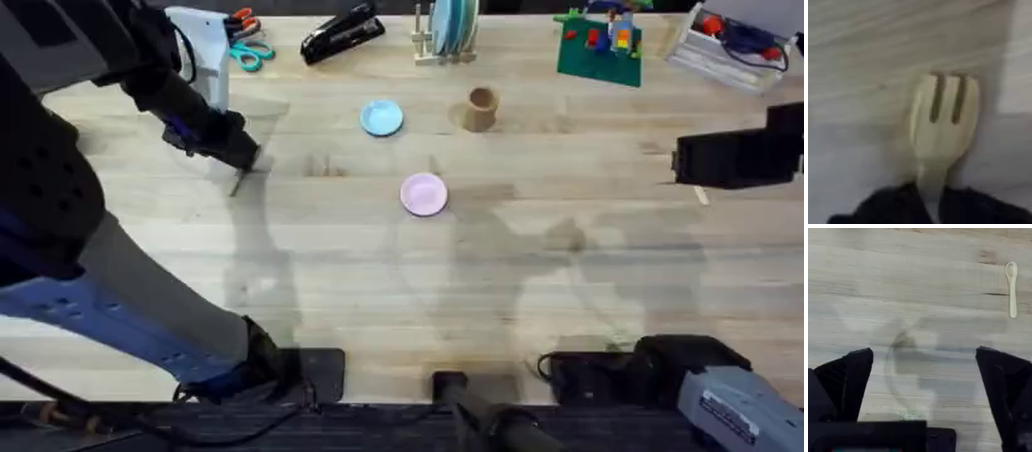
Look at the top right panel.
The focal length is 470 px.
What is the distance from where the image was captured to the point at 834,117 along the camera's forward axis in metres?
0.188

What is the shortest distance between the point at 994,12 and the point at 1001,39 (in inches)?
0.42

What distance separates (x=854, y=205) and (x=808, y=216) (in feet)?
0.072

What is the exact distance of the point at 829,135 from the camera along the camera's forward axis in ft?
0.624

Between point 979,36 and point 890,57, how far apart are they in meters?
0.033

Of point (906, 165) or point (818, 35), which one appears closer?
point (818, 35)

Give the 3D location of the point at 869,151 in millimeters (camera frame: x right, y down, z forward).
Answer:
(-21, 16, 197)

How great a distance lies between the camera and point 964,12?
182 millimetres

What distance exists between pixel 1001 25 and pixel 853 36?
5.4 centimetres

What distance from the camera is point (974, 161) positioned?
0.680ft

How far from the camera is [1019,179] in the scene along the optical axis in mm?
216

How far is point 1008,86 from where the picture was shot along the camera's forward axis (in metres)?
0.197

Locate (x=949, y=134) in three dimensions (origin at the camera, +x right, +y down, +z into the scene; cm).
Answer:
(1.2, 1.0, 20.7)

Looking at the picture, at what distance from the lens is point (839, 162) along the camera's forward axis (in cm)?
19.6

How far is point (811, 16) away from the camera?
171mm

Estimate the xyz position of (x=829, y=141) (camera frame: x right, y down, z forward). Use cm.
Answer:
(-3.7, 1.2, 19.1)

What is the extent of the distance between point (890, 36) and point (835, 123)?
40mm

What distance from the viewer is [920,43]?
18.3 centimetres

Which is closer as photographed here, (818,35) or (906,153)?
(818,35)

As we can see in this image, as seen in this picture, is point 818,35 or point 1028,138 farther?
point 1028,138

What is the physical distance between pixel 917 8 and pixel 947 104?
0.145 ft
